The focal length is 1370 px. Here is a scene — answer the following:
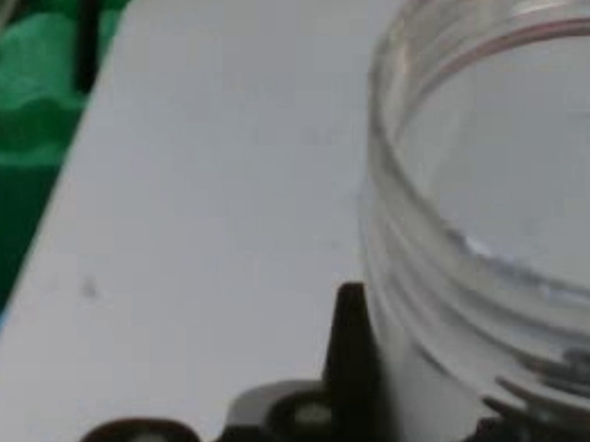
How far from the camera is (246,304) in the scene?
677 millimetres

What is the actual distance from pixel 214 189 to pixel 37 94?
0.242 meters

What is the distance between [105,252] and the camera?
2.359 feet

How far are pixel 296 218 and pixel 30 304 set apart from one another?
14.1cm

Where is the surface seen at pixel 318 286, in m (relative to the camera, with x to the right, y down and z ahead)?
(0.012, 0.032, 0.681)

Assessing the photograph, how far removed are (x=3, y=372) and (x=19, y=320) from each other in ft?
0.112

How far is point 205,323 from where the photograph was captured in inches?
26.44

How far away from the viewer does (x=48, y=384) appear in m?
0.653

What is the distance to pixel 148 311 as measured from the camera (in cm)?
68.2

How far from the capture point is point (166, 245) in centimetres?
71.8

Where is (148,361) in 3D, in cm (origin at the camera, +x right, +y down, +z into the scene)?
(-6.9, 6.6, 65.7)

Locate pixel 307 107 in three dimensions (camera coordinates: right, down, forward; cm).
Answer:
(0.7, -6.6, 79.5)

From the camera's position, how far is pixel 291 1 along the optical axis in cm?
88.9

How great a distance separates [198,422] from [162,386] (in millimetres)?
30

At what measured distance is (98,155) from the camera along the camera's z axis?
0.784m

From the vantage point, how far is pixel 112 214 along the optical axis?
74.2cm
